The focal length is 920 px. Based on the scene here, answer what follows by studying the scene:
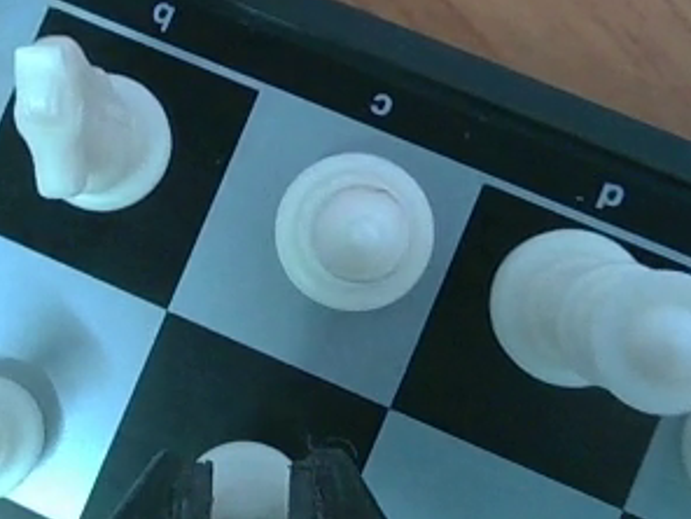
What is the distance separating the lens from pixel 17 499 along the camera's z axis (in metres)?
0.121

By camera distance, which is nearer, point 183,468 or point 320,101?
point 183,468

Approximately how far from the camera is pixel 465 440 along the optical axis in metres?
0.121

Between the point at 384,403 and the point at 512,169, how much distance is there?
3.4 centimetres

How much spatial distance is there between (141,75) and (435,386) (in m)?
0.056

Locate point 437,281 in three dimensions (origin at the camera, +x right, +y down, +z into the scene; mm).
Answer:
(12, 3, 121)

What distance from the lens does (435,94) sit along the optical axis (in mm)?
120

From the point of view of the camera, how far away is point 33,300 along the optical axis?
120 mm

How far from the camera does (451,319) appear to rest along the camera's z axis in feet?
0.397

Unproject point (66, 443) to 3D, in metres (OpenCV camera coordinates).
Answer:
(-0.037, 0.024, 0.121)

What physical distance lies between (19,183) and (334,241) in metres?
0.054

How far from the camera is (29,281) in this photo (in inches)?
4.73

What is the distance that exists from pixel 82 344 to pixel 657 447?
0.075m

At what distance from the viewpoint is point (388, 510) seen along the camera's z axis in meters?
0.121

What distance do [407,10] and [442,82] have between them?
0.072 feet

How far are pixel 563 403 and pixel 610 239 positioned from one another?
0.071ft

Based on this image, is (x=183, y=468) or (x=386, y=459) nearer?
(x=183, y=468)

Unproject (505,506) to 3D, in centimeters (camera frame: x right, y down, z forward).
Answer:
(2.0, 3.1, 12.1)

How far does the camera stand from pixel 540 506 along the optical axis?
0.122m

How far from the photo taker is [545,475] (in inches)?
4.78

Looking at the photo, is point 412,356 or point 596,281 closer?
point 596,281
